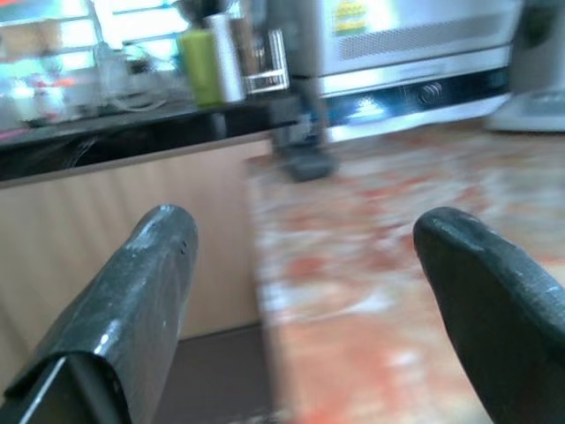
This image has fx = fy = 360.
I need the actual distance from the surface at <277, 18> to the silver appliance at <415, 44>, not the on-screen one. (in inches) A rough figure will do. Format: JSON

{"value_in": 15}

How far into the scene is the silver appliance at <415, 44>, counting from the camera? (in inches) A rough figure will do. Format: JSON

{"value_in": 34}

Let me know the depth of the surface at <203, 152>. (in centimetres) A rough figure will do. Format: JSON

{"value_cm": 97}

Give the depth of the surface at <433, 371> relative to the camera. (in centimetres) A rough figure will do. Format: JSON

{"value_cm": 22}

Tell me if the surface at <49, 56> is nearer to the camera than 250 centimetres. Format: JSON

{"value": true}

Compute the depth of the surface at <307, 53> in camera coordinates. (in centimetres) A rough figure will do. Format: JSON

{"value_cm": 92}

